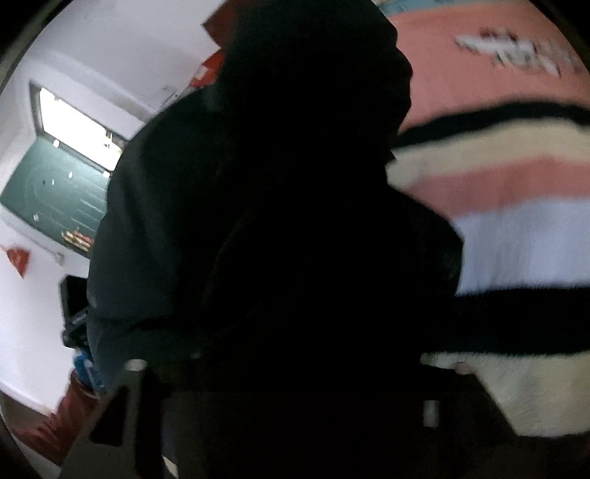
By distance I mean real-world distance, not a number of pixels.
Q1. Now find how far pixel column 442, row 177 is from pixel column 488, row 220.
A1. My estimate is 53 mm.

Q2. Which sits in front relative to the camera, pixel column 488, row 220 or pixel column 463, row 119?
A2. Pixel column 488, row 220, I think.

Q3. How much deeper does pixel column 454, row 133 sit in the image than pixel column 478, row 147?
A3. 20 mm farther.

